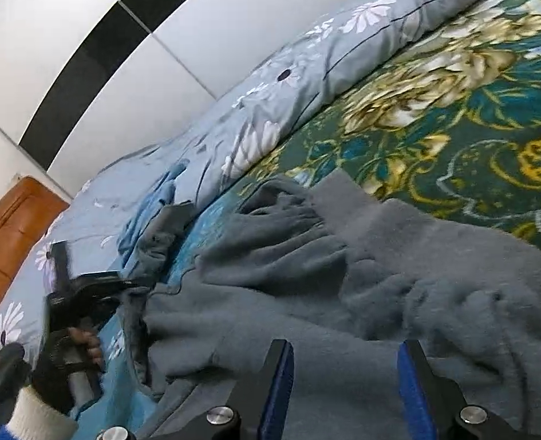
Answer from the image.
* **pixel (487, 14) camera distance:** 37.6 centimetres
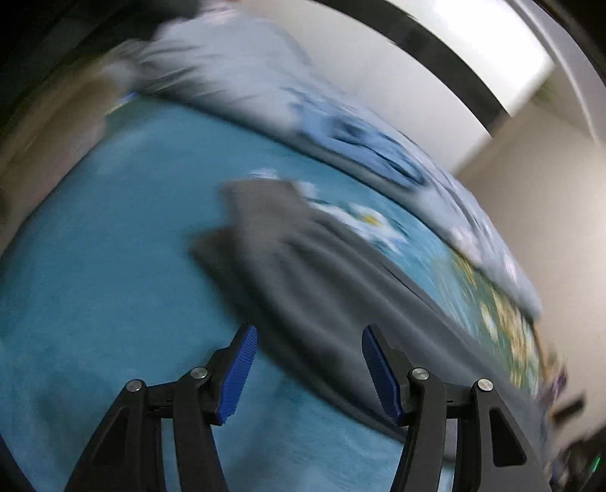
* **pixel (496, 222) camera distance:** 196.5 centimetres
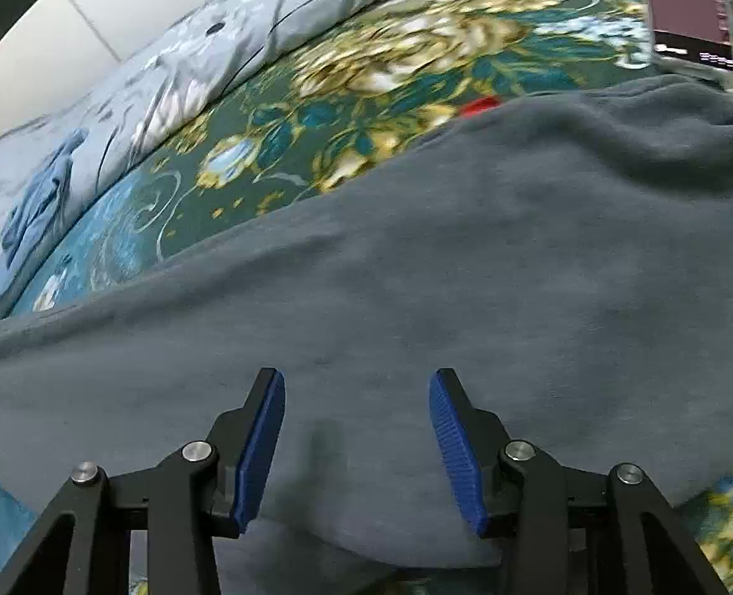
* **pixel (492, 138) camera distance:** 14.7 centimetres
